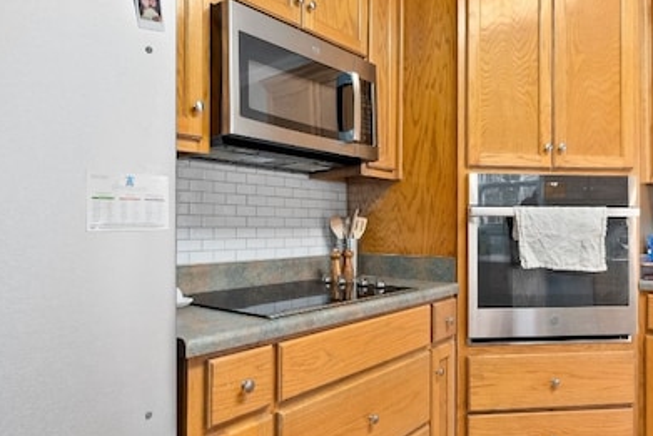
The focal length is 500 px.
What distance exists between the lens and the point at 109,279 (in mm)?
925

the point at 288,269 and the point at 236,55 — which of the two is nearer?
the point at 236,55

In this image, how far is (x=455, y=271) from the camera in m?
2.11

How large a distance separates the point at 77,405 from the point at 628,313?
2124mm

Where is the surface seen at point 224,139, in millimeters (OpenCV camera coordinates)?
(-304, -237, 1542)

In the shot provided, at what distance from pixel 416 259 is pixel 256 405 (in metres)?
1.18

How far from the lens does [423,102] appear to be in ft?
7.35

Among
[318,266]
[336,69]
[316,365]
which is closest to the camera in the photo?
[316,365]

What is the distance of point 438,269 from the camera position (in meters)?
2.16

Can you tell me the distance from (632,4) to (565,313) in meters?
1.37

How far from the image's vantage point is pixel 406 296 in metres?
1.77

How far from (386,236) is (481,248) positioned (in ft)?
1.49

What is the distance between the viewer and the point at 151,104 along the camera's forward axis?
101 centimetres

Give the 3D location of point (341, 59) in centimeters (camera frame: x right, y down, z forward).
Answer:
(6, -60, 190)

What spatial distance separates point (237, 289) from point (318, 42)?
97 centimetres

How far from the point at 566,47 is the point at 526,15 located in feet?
0.73

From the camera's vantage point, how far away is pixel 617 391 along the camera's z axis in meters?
2.09

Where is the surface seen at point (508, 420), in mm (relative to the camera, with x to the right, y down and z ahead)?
(775, 857, 2076)

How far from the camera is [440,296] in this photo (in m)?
1.98

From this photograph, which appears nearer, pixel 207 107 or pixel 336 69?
pixel 207 107

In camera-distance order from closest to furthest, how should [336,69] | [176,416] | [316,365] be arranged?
1. [176,416]
2. [316,365]
3. [336,69]

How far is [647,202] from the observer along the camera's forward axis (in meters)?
2.39

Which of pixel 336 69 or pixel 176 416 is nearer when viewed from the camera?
pixel 176 416
